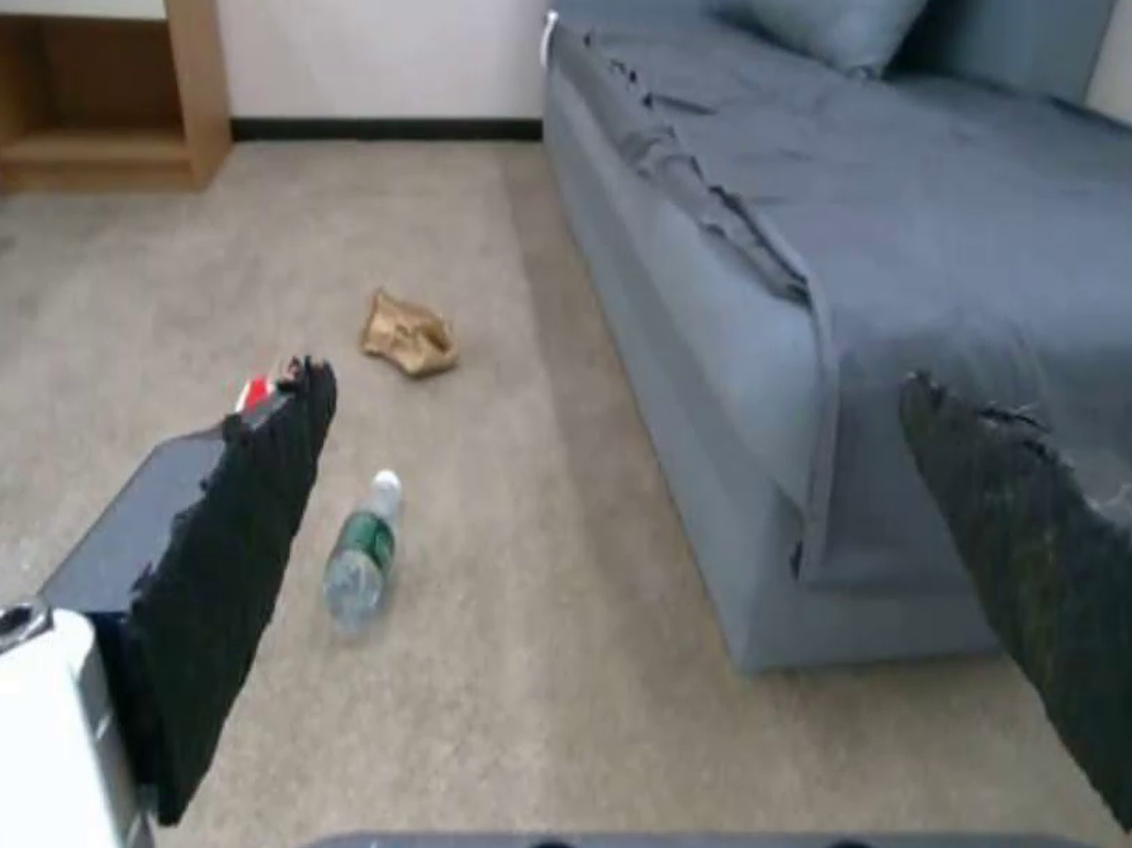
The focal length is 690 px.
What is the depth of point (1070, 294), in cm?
56.4
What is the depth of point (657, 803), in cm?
59.4
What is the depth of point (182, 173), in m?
1.49
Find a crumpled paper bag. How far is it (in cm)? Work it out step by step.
Location: (407, 335)
Endpoints: (366, 317), (456, 362)
Span in pixels = √((456 - 366)² + (362 - 317)²) = 101 px
True span ≈ 16.0 cm
Depth = focal length · true span / span in pixels = 690 · 16.0 / 101 = 109.3 cm
